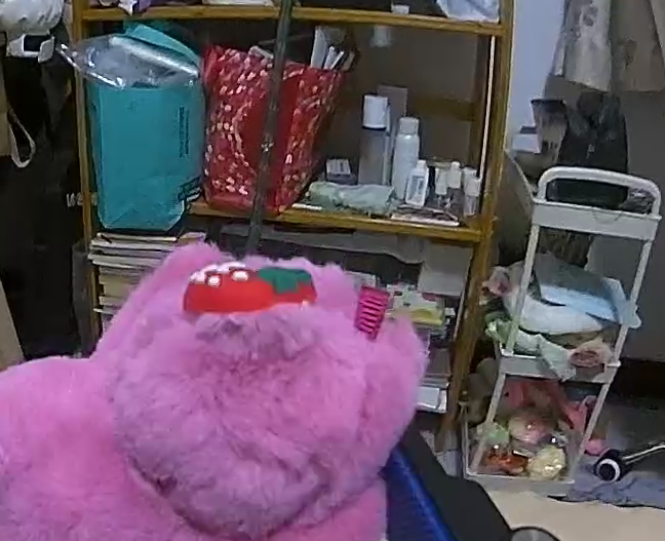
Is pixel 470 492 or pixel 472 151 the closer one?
pixel 470 492

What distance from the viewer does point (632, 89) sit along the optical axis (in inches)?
41.05

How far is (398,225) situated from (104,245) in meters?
0.488

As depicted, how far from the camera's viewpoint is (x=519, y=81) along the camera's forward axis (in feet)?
3.768

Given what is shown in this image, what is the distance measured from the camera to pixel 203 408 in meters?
0.095

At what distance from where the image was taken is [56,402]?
0.103 metres

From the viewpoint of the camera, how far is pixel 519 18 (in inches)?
43.82

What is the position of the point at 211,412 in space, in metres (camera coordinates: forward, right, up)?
(0.095, -0.018, -0.022)

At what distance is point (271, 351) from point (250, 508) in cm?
2.5

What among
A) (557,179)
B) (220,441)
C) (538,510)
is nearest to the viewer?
(220,441)

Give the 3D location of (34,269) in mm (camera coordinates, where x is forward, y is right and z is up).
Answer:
(1088, -553, 0)

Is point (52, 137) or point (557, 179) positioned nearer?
point (557, 179)

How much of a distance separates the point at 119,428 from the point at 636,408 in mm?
1435

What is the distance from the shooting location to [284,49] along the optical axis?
2.855 feet

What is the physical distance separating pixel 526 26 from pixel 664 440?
852 millimetres

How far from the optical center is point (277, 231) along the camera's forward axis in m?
1.073

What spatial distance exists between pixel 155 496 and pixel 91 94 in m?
0.923

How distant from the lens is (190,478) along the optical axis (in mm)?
94

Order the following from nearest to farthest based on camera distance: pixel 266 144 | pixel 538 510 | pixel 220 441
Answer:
pixel 220 441
pixel 538 510
pixel 266 144

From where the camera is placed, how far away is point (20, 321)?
1074 mm

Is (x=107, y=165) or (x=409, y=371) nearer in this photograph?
(x=409, y=371)

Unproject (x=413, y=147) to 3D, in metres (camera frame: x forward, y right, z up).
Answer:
(1.071, 0.143, 0.208)
